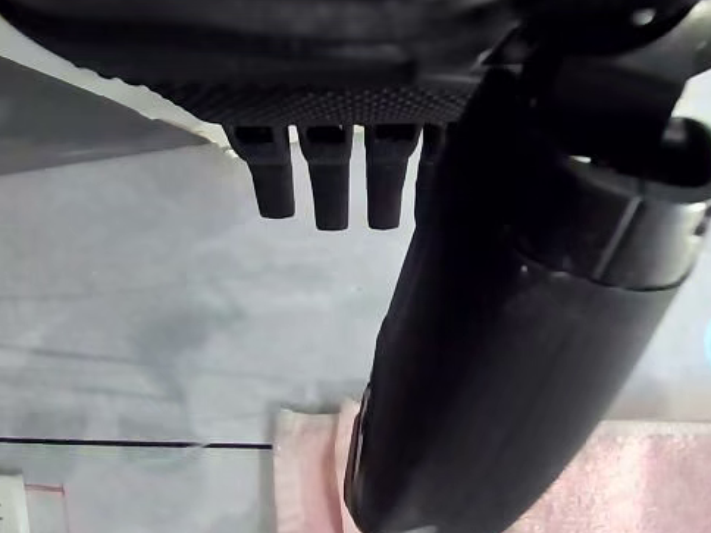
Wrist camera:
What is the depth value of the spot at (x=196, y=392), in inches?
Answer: 15.0 inches
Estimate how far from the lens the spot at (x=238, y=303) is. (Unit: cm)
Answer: 36.5 centimeters
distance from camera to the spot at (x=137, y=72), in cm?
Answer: 5.9 centimeters
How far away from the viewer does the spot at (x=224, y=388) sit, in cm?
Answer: 37.2 centimeters
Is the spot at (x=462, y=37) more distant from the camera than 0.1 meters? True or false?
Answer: False
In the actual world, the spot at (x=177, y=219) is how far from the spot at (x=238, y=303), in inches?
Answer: 3.4 inches
